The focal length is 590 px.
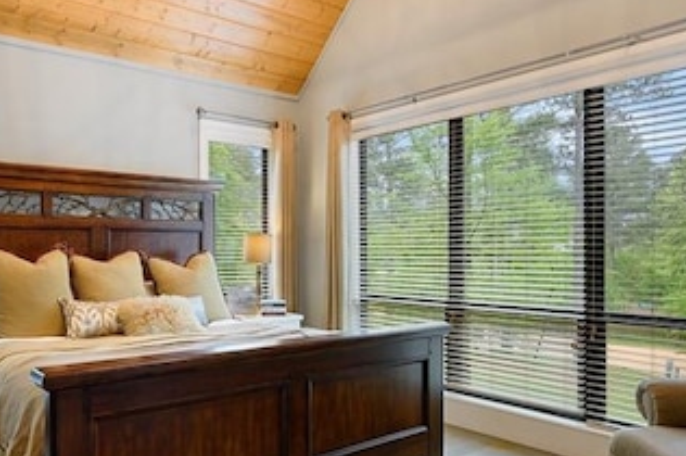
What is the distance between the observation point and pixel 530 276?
13.9 ft

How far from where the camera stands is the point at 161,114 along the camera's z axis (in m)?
4.69

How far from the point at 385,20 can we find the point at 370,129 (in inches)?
34.4

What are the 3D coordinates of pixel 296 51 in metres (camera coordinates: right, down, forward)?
(-0.47, -1.58, 5.37)

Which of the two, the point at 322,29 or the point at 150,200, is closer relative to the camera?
the point at 150,200

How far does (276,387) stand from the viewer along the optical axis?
2447 millimetres

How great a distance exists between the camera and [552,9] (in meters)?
4.13

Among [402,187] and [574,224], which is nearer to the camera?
[574,224]

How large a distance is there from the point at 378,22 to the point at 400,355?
122 inches

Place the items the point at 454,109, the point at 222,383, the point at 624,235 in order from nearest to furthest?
the point at 222,383
the point at 624,235
the point at 454,109

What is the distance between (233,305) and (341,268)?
3.39 ft

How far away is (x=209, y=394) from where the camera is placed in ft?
7.13

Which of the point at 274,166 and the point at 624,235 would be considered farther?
the point at 274,166

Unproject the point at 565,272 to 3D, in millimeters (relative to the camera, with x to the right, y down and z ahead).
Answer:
(1340, 294, 4077)

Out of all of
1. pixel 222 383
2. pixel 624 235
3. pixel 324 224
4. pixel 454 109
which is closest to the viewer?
pixel 222 383

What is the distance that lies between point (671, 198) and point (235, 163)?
3.24 m

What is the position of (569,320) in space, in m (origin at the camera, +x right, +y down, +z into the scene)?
(1.37, 0.60, 4.08)

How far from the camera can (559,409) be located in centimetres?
408

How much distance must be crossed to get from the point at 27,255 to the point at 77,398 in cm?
234

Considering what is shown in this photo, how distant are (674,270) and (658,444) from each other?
128 centimetres

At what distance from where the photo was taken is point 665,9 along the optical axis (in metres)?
3.72

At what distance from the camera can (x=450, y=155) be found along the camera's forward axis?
4.67 m

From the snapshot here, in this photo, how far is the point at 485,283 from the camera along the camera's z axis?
4.46m
